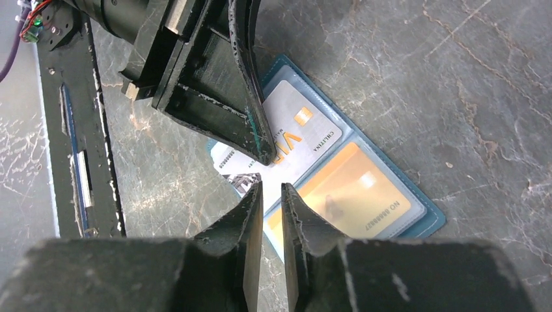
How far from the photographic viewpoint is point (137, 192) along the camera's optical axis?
290mm

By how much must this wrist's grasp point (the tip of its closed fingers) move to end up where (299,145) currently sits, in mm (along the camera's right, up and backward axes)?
(19, 24, -46)

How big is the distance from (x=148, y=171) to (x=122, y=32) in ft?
0.490

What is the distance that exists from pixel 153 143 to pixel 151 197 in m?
0.054

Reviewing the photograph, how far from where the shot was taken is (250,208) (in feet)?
0.338

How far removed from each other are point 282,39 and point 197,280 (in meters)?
0.213

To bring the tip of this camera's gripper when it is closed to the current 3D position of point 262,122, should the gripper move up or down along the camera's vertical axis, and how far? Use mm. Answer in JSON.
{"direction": "up", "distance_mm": 40}

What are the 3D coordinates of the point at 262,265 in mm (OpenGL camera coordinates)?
(-10, -84, -216)

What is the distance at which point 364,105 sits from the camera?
188mm

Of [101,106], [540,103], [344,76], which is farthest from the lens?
[101,106]

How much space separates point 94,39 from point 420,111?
38.1 cm

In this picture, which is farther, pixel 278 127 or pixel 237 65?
pixel 278 127

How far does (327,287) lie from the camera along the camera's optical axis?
0.146 ft

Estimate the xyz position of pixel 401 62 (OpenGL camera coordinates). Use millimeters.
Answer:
(81, 60, -179)

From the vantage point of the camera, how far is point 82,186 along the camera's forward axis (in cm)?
33.6

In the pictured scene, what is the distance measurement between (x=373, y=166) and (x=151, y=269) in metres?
0.158

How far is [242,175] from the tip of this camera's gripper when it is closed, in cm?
7.1

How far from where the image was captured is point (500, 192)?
0.496ft

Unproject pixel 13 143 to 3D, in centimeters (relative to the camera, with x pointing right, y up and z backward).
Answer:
(-39.9, 2.1, -42.6)

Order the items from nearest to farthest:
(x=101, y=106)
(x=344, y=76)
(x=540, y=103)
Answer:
(x=540, y=103), (x=344, y=76), (x=101, y=106)

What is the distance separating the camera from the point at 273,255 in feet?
0.696

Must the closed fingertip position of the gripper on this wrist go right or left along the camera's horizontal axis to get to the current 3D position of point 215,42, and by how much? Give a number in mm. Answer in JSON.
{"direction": "left", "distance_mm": 34}

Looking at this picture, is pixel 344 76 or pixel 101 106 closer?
pixel 344 76

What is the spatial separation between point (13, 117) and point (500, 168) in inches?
23.54

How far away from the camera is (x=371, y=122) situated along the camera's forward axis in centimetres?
18.5

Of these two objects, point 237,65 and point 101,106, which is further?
point 101,106

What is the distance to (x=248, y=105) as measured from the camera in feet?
0.607
